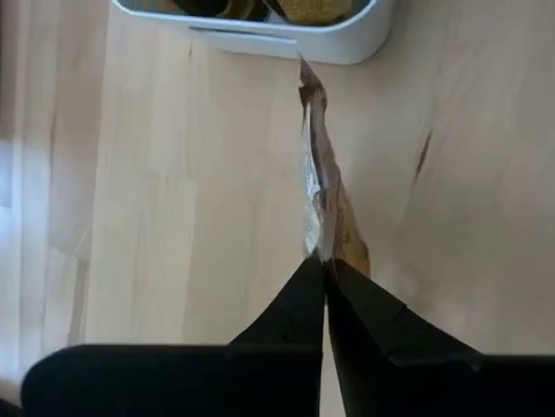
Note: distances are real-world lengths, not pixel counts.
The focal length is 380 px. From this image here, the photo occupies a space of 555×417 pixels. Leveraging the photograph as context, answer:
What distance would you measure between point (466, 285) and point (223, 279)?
0.158 metres

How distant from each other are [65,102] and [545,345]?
1.218ft

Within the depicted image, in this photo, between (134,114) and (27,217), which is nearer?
(134,114)

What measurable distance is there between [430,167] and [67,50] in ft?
0.934

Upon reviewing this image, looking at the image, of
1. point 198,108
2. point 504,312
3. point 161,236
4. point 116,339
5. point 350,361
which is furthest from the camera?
point 116,339

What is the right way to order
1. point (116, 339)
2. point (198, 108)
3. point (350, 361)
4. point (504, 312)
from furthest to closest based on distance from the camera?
point (116, 339), point (198, 108), point (504, 312), point (350, 361)

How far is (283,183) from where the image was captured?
245 mm

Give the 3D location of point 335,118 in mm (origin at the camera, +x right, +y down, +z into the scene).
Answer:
(36, -55, 230)

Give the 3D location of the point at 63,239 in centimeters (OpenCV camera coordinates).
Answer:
(-18.3, 2.6, 31.8)

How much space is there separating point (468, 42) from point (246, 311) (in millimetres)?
215

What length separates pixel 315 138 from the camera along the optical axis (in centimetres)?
11.9

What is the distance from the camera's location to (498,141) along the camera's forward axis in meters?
0.202

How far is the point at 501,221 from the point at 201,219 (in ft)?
0.622

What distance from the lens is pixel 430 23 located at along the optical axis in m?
0.207

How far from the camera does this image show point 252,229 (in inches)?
10.11

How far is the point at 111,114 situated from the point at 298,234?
0.172 meters

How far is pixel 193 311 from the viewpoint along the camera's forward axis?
0.920 ft

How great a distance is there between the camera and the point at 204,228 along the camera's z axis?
0.270m

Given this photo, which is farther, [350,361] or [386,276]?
[386,276]

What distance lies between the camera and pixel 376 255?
23.0 centimetres

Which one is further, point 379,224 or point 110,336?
point 110,336

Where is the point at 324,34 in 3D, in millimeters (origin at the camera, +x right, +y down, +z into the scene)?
(18, -69, 147)

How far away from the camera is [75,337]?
326 millimetres
